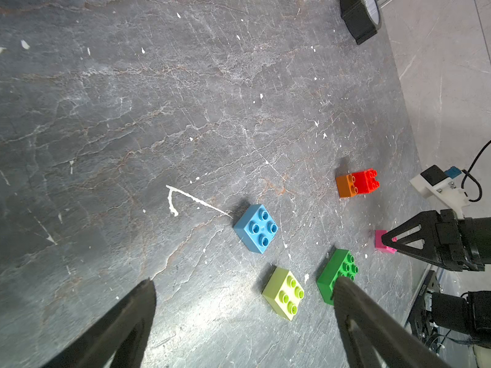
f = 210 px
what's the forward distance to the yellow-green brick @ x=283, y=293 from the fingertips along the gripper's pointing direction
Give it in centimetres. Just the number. 6.8
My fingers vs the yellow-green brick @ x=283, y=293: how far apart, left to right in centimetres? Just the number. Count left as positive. -3.8
